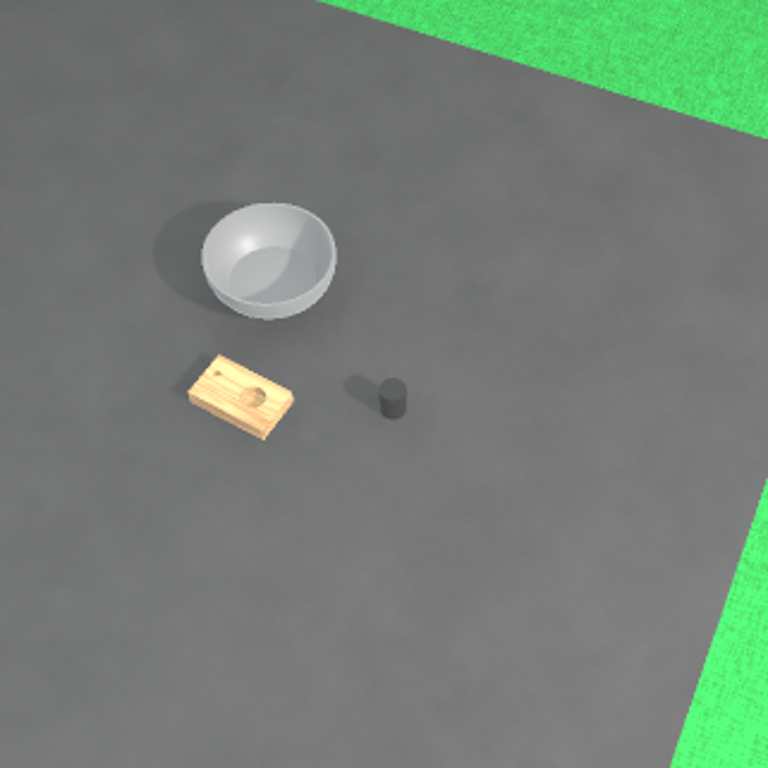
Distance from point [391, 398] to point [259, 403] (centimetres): 11
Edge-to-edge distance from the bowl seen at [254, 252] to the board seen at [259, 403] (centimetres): 4
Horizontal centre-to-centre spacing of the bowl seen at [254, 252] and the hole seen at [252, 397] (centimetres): 12
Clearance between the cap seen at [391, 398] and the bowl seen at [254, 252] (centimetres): 10
